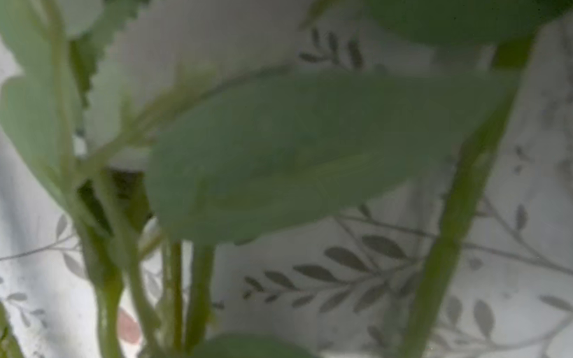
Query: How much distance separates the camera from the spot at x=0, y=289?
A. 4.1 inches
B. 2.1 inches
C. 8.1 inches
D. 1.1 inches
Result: A.
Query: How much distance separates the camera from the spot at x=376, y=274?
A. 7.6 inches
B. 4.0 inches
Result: B.
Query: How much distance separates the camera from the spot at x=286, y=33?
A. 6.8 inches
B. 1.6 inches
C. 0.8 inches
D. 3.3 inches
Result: D.
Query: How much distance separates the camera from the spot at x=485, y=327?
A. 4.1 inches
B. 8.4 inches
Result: A.
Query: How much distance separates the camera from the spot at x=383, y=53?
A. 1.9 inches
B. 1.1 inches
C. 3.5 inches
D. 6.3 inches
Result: C.
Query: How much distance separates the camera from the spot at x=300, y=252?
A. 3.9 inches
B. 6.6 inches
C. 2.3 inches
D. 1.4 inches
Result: A.
